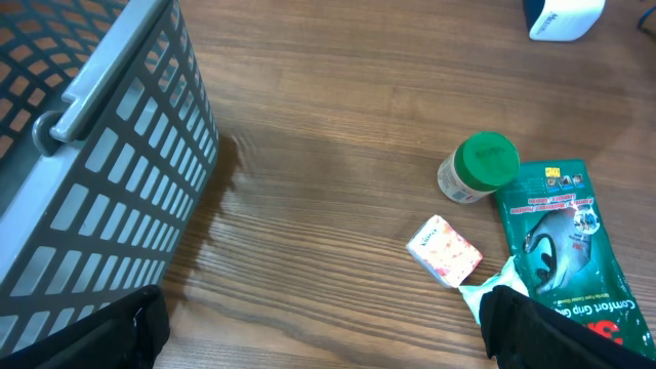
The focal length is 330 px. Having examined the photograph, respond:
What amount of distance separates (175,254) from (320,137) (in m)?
0.239

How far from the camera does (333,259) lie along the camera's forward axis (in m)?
0.415

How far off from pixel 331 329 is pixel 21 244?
0.318 metres

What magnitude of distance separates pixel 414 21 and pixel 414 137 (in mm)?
208

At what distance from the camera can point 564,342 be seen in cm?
6.7

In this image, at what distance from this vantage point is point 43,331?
19.1cm

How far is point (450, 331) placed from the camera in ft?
1.294

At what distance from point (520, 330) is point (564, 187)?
1.472 ft

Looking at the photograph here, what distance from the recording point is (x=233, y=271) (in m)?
0.406

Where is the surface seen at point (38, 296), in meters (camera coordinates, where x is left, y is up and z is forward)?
(0.156, -0.060, 0.177)

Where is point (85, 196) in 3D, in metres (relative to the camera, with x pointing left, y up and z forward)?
(0.139, -0.006, 0.188)

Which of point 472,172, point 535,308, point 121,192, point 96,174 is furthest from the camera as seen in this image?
point 472,172

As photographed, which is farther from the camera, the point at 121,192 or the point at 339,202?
the point at 339,202

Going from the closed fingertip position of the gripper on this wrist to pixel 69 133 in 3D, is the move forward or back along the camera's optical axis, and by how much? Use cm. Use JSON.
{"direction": "forward", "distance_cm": 5.2}

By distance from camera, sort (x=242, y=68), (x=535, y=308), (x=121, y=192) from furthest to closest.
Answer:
(x=242, y=68) → (x=121, y=192) → (x=535, y=308)

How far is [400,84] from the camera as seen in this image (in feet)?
1.620

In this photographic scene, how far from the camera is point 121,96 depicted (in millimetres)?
181

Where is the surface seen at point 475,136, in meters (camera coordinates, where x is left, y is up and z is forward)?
(-0.167, 0.055, 0.378)

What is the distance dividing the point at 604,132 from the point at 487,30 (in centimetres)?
23.3

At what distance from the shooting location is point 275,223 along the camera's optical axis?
0.425m

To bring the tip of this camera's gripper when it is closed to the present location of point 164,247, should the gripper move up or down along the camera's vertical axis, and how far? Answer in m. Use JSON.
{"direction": "down", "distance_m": 0.031}

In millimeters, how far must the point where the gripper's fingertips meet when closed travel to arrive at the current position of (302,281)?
323

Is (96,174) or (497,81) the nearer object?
(96,174)

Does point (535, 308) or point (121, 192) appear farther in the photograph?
point (121, 192)

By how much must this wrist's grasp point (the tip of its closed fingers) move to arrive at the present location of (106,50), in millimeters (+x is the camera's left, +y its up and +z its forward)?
(104, 97, 60)

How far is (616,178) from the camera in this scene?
461 mm

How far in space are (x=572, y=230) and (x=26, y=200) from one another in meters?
0.527
